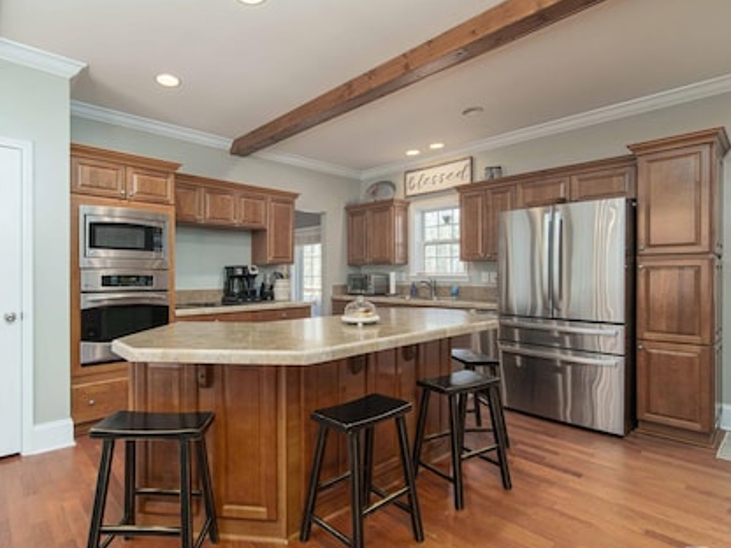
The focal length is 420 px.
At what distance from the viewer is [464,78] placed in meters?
3.45

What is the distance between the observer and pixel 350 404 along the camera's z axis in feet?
6.50

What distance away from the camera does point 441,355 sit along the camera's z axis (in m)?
2.87

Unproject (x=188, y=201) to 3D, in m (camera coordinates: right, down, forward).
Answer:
(-1.83, -0.74, 4.01)

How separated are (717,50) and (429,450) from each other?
337 cm

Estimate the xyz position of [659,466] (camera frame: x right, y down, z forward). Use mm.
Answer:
(1863, 1259, 3059)

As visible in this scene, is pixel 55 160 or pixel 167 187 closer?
pixel 55 160

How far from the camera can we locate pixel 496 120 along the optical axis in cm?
441

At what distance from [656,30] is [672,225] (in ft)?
4.63

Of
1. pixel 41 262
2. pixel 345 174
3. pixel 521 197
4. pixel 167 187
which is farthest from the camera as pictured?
pixel 345 174

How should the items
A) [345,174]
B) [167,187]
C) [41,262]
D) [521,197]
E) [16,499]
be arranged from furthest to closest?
[345,174]
[521,197]
[167,187]
[41,262]
[16,499]

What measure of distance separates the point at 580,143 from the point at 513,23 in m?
2.42

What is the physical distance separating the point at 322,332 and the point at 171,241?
210 cm

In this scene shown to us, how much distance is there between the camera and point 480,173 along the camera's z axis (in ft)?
16.9

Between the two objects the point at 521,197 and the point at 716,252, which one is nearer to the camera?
the point at 716,252

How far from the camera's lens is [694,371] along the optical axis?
11.4 feet

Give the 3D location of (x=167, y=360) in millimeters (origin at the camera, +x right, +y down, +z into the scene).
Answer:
(-799, 347, 1556)

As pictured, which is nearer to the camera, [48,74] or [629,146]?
[48,74]

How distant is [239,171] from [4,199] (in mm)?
2613

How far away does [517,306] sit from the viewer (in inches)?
161

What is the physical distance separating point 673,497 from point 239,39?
3746 mm

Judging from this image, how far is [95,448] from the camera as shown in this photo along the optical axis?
270 cm

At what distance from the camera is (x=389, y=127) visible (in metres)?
4.45
